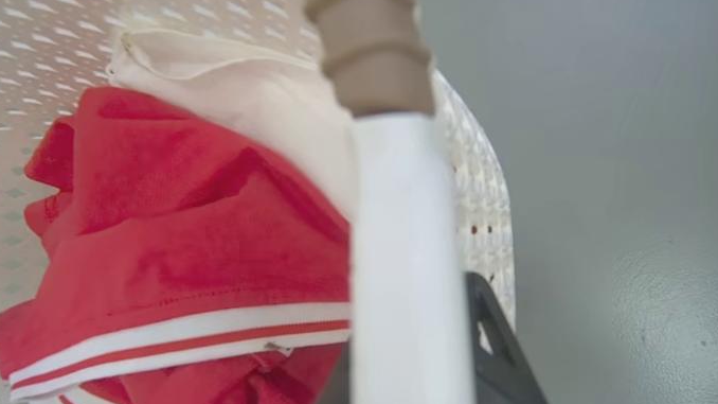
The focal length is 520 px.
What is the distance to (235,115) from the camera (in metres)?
0.171

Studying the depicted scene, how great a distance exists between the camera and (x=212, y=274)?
0.146 m

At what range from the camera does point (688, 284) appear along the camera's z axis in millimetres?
290

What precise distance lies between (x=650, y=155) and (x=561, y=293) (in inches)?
4.07

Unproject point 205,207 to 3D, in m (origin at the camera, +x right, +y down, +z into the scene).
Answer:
(-0.044, 0.002, 0.154)

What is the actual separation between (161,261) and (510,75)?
286mm

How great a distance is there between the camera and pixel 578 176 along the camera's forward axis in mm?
327

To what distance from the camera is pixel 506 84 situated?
1.180 ft

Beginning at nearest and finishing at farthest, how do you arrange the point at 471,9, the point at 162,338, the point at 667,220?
the point at 162,338 < the point at 667,220 < the point at 471,9

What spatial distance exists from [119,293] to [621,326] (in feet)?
0.925

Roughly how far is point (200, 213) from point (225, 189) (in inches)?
0.50

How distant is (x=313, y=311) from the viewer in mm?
146

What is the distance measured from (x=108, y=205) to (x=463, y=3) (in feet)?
1.002

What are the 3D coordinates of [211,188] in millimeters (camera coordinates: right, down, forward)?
(-44, -4, 161)

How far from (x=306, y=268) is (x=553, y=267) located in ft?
0.733

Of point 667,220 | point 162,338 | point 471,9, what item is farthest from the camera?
point 471,9

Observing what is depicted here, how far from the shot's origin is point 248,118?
169mm

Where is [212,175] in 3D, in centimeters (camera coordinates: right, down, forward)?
(-4.3, -0.8, 16.0)

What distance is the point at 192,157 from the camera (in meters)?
0.163

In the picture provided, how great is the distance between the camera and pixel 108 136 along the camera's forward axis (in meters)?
0.167

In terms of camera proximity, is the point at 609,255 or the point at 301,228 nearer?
the point at 301,228

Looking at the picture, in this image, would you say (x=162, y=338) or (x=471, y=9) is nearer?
(x=162, y=338)
